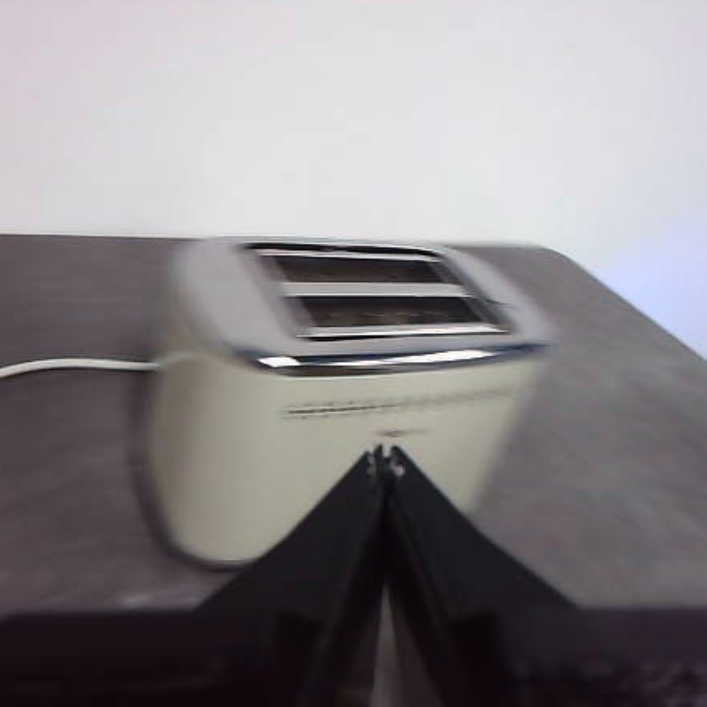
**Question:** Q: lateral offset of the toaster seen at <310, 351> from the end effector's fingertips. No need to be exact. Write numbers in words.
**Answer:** four centimetres to the left

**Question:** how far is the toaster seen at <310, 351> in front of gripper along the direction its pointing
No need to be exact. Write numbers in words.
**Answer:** twenty-five centimetres

